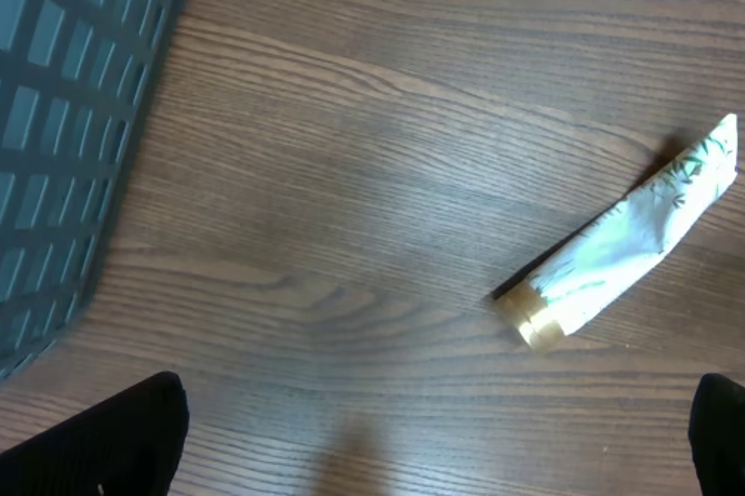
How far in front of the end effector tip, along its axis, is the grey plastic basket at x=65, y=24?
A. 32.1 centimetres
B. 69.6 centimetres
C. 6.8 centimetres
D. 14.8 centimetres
D.
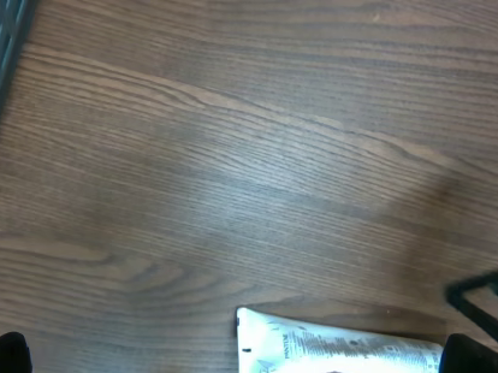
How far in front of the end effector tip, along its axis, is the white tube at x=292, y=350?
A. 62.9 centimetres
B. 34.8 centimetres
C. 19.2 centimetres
C.
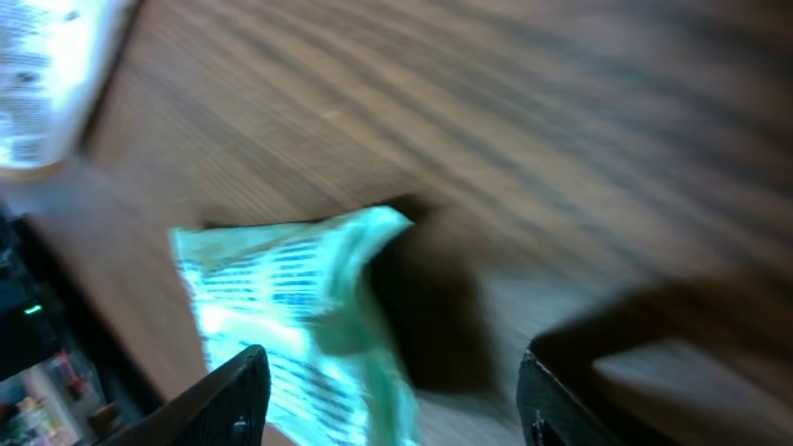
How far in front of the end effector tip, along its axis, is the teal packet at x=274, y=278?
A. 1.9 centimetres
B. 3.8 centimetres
A.
